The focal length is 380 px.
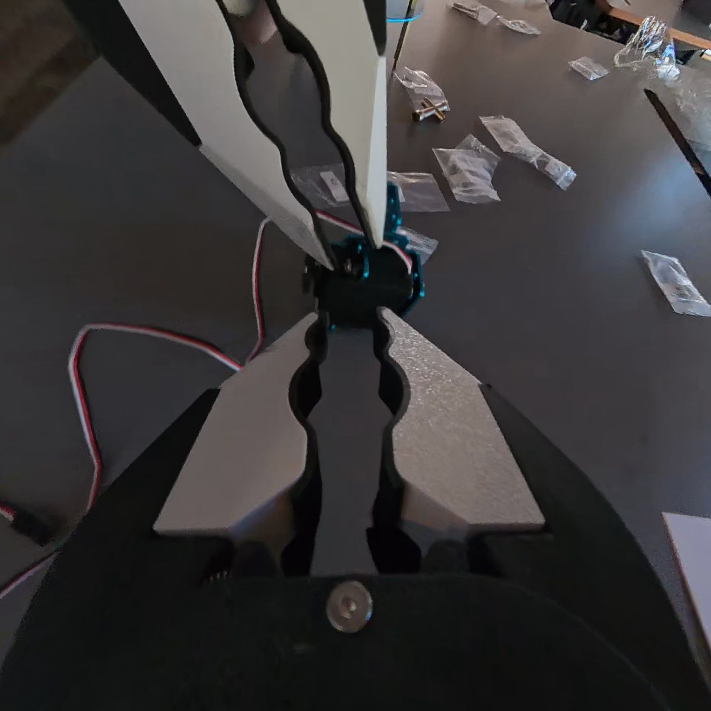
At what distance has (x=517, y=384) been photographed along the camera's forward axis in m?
0.217

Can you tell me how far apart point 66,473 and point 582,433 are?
0.812ft

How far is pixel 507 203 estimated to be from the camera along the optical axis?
0.301m

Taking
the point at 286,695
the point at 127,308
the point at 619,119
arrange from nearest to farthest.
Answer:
1. the point at 286,695
2. the point at 127,308
3. the point at 619,119

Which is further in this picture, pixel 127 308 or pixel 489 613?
pixel 127 308

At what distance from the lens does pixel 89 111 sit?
0.802 feet

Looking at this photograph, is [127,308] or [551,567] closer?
[551,567]

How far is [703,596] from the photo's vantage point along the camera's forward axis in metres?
0.180

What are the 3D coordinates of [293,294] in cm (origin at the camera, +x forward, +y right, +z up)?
(21.1, -3.5, 3.5)

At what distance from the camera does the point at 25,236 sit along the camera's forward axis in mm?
191

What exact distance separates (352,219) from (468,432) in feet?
0.666

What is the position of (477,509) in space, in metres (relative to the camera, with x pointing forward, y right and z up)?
(0.067, 0.021, -0.027)

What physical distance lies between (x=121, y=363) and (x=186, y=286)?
5.1cm

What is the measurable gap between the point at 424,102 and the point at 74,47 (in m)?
2.576

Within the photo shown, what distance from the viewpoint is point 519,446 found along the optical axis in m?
0.079

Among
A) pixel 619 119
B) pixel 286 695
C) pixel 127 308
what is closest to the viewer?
pixel 286 695

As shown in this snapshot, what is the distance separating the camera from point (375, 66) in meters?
0.118

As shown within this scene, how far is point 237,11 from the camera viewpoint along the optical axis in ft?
0.433

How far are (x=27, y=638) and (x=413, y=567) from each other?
0.447 ft

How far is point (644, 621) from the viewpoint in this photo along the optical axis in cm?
5.3

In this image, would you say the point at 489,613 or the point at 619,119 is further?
the point at 619,119

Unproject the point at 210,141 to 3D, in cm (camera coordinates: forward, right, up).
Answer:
(12.1, -4.8, 7.1)

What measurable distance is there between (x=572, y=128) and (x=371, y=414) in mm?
410
